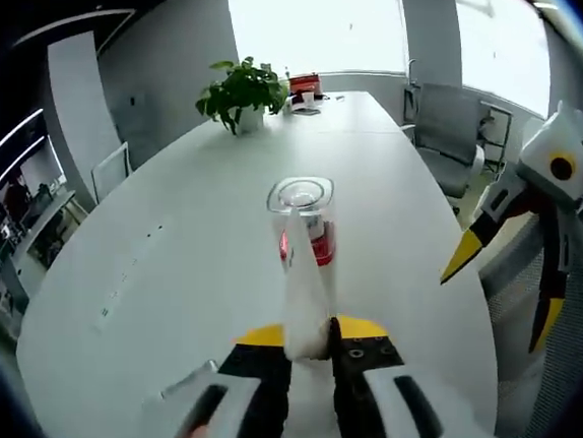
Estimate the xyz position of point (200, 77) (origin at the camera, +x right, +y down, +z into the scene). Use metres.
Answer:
(-1.089, -1.673, 1.975)

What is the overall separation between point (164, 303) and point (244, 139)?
0.674 meters

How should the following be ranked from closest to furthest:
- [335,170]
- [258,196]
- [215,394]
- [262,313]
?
[215,394], [262,313], [258,196], [335,170]

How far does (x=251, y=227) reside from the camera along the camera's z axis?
1.224ft

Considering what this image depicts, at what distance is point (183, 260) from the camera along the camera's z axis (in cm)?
33.4

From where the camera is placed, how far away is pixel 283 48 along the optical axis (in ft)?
5.715

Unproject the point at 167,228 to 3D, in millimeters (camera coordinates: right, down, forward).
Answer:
(-274, 19, 416)

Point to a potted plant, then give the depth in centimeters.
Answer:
[241, 92], 70.1 centimeters

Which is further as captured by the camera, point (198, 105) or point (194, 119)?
point (194, 119)

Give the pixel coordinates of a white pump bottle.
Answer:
(306, 309)

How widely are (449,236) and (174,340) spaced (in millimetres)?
439

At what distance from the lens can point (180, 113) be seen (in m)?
2.277

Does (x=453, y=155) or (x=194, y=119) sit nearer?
(x=453, y=155)

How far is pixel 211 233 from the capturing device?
378 mm

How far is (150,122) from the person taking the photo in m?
2.353

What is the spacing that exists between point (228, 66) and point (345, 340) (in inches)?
39.80

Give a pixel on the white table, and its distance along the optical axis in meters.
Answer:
(172,233), 0.399 meters

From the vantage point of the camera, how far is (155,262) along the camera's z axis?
339 mm

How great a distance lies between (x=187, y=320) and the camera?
0.245 m

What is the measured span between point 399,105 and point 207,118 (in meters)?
2.238
